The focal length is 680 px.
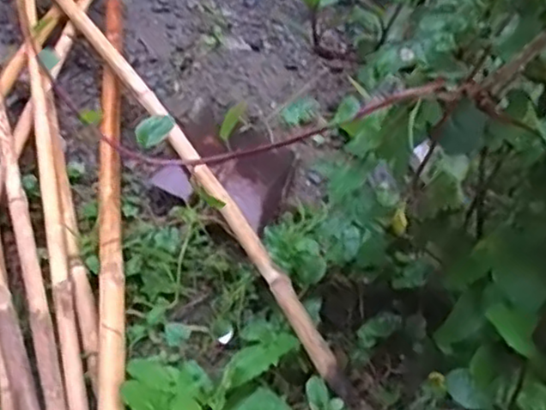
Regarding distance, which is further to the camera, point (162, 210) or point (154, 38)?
point (154, 38)

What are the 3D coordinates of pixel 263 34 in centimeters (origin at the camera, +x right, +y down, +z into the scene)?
(-2.3, -38.8, 153.5)

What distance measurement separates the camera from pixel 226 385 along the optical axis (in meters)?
0.979

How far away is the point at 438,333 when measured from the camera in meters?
0.931

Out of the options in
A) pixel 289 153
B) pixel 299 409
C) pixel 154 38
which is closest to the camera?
pixel 299 409

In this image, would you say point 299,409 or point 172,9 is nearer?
point 299,409

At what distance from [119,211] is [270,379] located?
385mm

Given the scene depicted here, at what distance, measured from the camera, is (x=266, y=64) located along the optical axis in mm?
1474

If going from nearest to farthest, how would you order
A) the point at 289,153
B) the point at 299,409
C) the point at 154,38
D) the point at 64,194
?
the point at 299,409 < the point at 64,194 < the point at 289,153 < the point at 154,38

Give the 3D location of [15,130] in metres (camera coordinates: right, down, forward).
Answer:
(-0.469, -0.136, 1.201)

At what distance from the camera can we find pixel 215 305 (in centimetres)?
111.4

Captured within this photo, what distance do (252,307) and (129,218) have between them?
10.88 inches

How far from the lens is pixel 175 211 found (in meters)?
1.165

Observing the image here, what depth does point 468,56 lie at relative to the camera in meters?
0.557

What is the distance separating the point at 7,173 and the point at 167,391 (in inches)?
18.72

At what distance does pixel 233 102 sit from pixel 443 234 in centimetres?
61.2

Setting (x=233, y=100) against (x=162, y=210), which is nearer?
(x=162, y=210)

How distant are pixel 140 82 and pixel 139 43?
20.2 cm

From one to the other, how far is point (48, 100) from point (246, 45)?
46.3cm

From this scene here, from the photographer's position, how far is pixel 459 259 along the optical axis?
3.092ft

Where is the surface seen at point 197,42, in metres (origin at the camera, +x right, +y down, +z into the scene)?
(-0.169, -0.361, 1.487)

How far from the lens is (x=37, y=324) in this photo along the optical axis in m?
1.013

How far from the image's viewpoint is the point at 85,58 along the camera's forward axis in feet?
4.704
